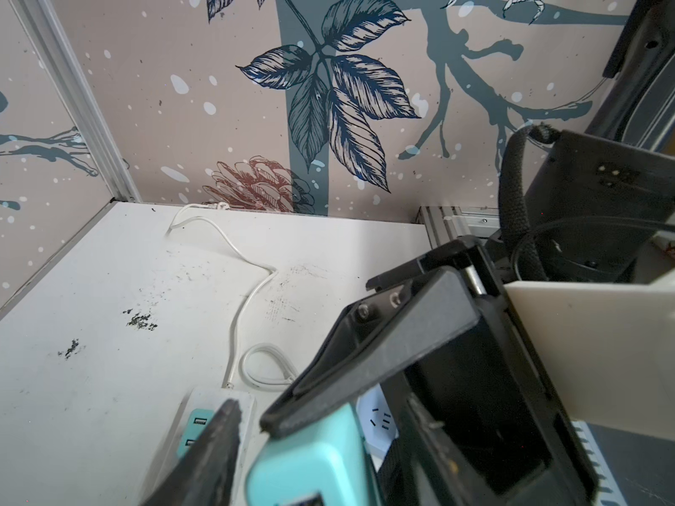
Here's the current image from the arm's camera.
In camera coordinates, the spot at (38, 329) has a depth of forty centimetres.
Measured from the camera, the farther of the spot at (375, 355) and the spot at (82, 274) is the spot at (82, 274).
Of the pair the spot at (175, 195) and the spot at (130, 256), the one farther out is the spot at (175, 195).
